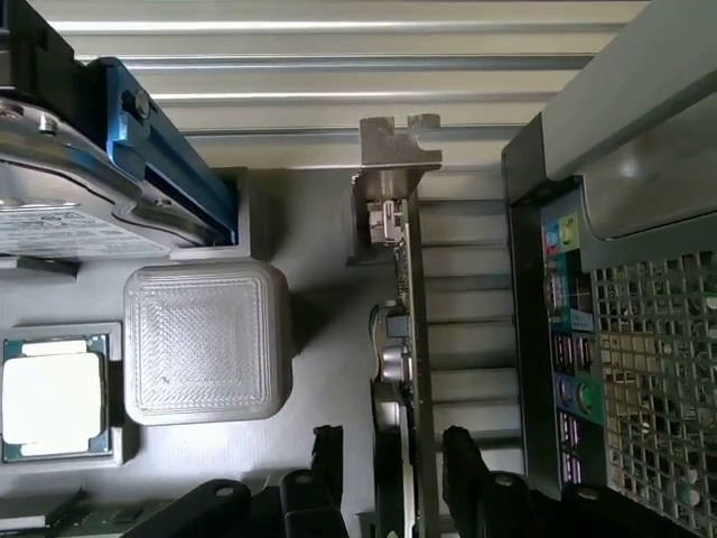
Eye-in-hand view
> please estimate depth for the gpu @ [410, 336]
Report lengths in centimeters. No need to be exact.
About 14 centimeters
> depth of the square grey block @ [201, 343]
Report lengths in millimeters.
About 77 millimeters
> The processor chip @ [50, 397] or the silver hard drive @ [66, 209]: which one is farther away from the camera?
The processor chip
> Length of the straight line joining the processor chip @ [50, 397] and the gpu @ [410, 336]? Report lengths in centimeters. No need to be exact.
About 17 centimeters
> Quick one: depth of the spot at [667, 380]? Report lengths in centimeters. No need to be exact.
About 14 centimeters
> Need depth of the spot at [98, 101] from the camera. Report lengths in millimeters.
About 91 millimeters
